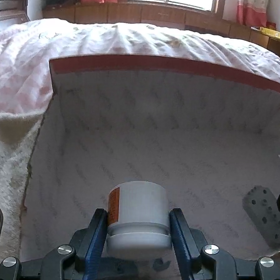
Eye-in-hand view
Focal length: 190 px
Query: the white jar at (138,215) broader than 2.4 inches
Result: no
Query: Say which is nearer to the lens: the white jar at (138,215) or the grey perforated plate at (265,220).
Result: the white jar
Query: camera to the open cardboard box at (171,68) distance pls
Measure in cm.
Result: about 16.0 centimeters
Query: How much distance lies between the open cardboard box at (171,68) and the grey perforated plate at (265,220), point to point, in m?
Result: about 0.174 meters
